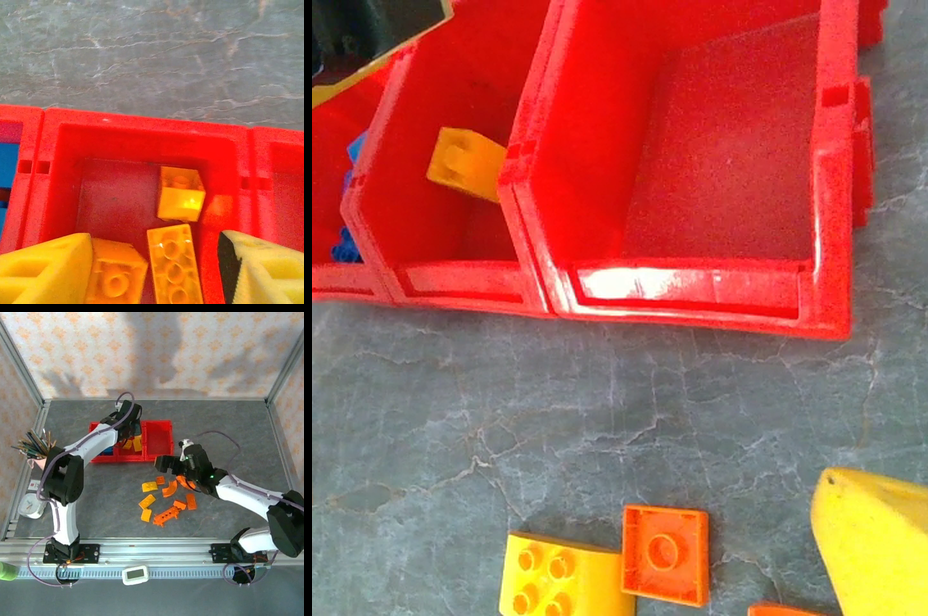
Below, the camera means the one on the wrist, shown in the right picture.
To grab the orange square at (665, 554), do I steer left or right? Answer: Right.
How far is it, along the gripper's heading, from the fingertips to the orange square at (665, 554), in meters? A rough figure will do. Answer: 0.06 meters.
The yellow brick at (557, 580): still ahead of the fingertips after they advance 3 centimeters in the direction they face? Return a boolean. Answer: True
